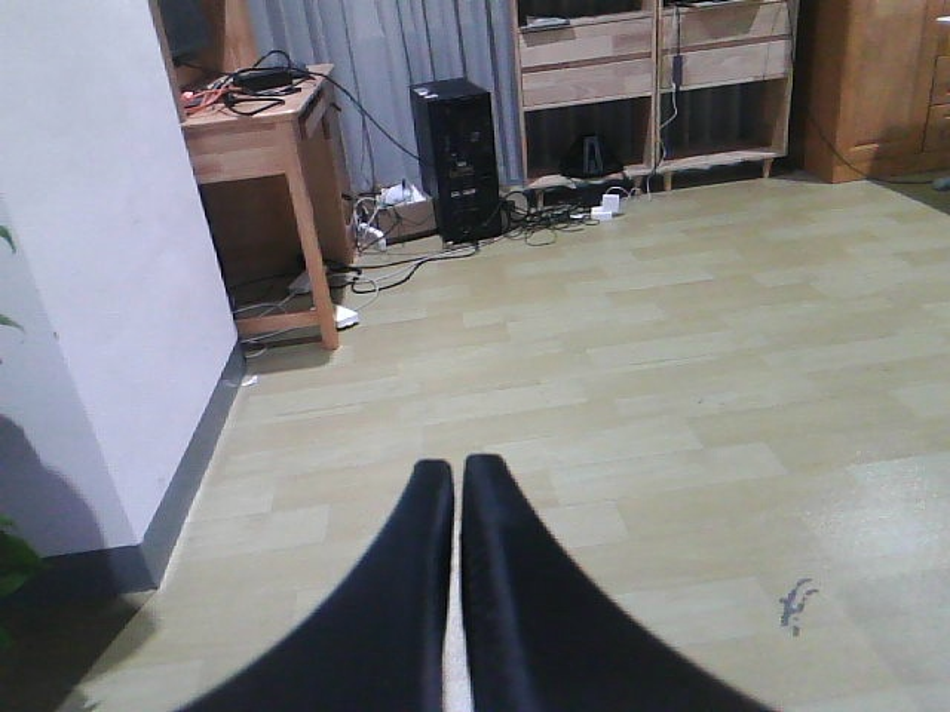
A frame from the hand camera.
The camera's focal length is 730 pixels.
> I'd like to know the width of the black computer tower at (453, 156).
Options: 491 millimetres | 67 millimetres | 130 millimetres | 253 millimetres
253 millimetres
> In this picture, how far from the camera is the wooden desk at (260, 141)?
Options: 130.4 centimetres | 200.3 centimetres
200.3 centimetres
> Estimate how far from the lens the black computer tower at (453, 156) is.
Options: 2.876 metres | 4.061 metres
2.876 metres
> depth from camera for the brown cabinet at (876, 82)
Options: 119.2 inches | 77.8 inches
119.2 inches
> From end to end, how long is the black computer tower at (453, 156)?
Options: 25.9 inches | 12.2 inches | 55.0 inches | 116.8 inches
25.9 inches
